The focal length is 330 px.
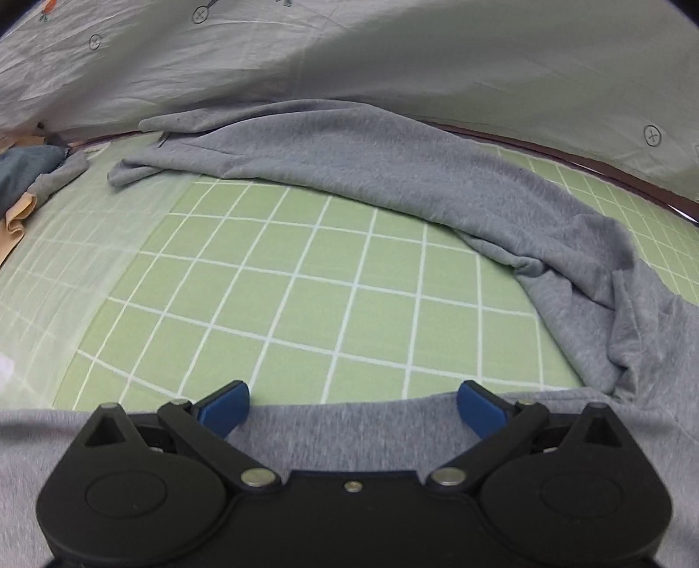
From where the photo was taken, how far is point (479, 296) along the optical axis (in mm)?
189

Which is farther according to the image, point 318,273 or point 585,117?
point 585,117

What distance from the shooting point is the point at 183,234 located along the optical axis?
0.221m

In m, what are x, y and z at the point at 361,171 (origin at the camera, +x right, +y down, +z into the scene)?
(0.003, -0.108, 0.253)

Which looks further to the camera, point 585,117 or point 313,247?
point 585,117

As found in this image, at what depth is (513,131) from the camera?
298 millimetres

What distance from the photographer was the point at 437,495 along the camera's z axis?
5.0 centimetres

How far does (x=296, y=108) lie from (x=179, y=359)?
0.273 m

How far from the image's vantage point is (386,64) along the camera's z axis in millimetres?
248

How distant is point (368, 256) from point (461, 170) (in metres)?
0.132

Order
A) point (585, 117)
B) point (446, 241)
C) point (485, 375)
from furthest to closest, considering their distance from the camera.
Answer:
point (585, 117), point (446, 241), point (485, 375)

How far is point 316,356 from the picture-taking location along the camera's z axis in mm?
166

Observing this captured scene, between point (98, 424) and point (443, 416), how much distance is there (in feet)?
0.449

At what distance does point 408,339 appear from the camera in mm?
172

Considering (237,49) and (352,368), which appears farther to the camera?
(237,49)

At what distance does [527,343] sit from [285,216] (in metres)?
0.185

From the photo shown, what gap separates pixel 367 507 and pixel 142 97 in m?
0.497

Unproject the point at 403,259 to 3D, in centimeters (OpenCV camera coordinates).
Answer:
(3.0, -2.7, 20.6)

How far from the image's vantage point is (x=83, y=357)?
0.157m

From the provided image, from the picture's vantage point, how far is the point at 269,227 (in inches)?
8.80

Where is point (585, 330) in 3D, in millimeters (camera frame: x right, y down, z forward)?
(143, 18, 167)

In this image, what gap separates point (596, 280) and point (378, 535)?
0.717 ft

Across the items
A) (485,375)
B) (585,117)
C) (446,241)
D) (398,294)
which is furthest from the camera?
(585,117)
